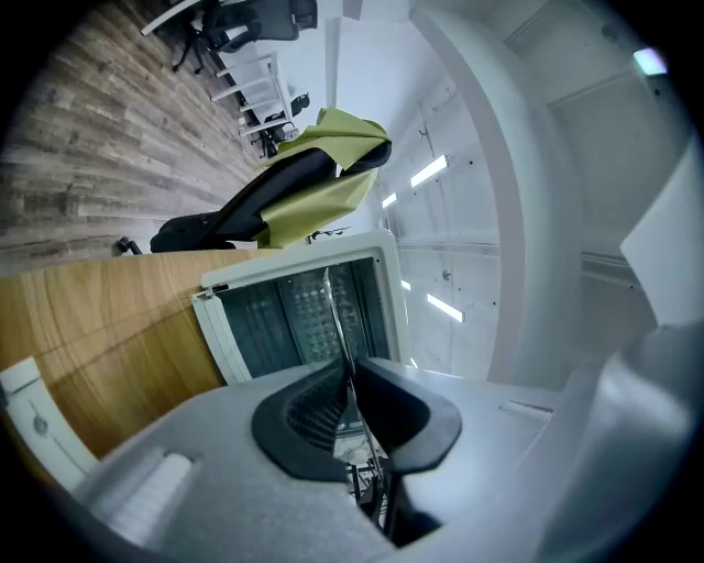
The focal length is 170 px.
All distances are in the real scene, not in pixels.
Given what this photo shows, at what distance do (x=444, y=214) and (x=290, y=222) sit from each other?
3.615m

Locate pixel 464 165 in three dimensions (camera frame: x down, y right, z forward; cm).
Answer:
(-196.2, 196.4, 219.2)

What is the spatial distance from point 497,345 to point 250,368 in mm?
1852

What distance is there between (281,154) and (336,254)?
0.280 m

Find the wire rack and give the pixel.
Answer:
[334,313]

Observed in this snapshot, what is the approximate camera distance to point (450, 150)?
2287mm

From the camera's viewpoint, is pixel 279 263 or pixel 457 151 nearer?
pixel 279 263

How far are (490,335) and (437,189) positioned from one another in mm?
3231

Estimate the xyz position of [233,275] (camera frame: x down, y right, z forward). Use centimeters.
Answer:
(-0.5, -14.0, 17.6)

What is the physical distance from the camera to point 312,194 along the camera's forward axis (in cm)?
44.6

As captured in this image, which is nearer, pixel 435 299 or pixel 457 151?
pixel 457 151

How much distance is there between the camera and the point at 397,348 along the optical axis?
0.207 m

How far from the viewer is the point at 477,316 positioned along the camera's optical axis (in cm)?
291.5

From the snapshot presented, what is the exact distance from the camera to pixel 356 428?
0.257 meters

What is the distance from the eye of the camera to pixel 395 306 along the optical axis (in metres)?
0.199

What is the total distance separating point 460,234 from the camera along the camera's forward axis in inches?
114.86

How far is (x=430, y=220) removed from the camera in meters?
3.711

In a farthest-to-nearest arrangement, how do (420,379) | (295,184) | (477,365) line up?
(477,365)
(295,184)
(420,379)
